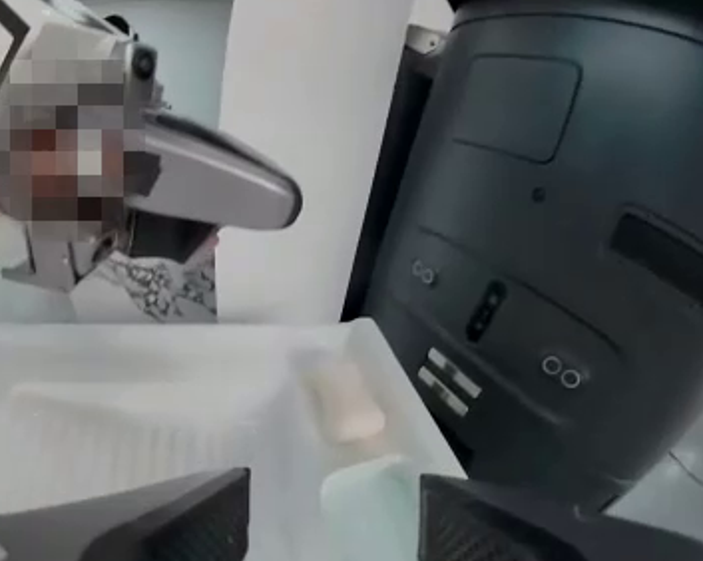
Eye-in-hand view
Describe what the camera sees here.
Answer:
A white tray with a ribbed section holds a small cream-coloured bar, and a pale green object is in front of it. Dark gripper fingers show at the bottom edge, and a large black piece of equipment with round sockets stands on the right. At the upper left is a silver and black mechanical part, partly pixelated, in front of a white panel.
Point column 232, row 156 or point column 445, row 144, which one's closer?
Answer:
Point column 232, row 156
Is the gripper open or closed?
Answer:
The gripper is open, with a gap between its two fingers.
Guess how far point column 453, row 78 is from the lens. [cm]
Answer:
Around 39.2 cm
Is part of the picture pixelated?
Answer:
Yes, at the upper left.
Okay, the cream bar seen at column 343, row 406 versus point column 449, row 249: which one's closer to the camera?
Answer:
The cream bar seen at column 343, row 406
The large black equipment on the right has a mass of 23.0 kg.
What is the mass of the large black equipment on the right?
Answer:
23.0 kg
